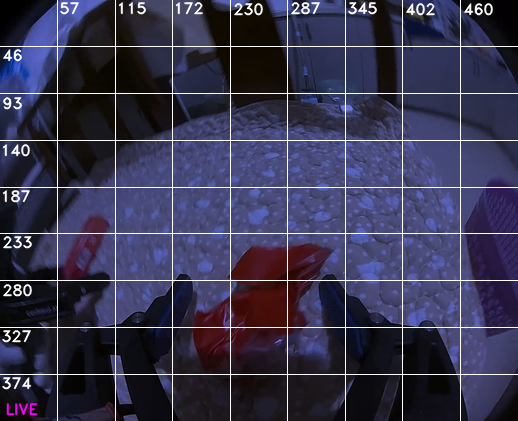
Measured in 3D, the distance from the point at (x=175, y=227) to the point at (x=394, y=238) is 186 mm.
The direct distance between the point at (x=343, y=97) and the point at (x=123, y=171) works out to 1221 mm.
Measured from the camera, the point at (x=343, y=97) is 956 mm away.
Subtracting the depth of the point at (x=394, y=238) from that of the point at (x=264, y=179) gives 75 mm.
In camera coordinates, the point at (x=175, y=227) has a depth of 181 mm.
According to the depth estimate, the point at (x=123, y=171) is 342 mm from the camera.
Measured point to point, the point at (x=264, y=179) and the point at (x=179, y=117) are 259 mm apart.
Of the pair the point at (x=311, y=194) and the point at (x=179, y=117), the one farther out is the point at (x=179, y=117).
